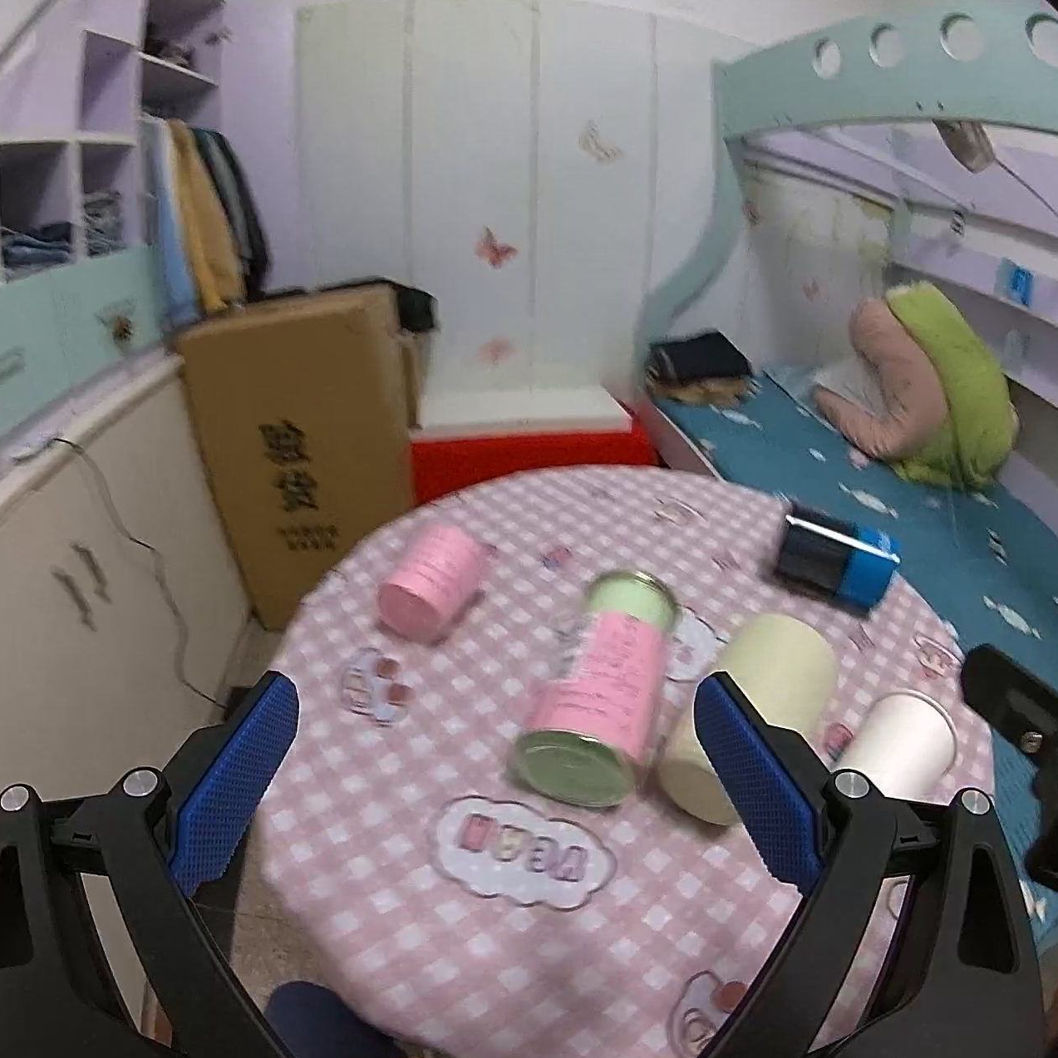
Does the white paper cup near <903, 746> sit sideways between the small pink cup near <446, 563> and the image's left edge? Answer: no
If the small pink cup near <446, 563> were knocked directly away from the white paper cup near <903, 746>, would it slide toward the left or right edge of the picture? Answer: left
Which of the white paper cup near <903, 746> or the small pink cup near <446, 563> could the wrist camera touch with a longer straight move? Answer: the small pink cup
